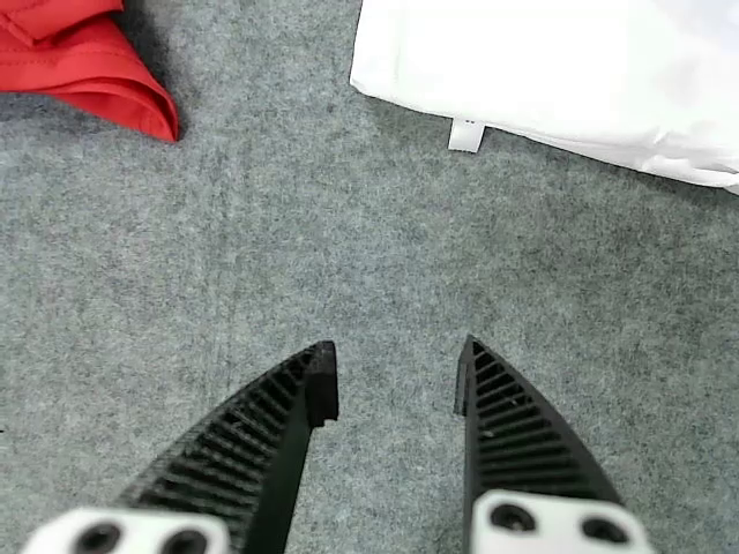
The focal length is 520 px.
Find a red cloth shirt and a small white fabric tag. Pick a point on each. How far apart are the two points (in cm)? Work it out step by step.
Red cloth shirt: at (81, 57), depth ≈ 22.4 cm
Small white fabric tag: at (465, 134), depth ≈ 24.3 cm
Difference across the image ≈ 17.0 cm
Depth difference = 24.3 - 22.4 = 1.9 cm
Straight-line distance = √(difference across the image² + depth difference²) = √(17.0² + 1.9²) = 17.1 cm
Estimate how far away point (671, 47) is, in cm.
24.4
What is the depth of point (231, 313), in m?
0.252
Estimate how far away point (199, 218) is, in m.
0.255
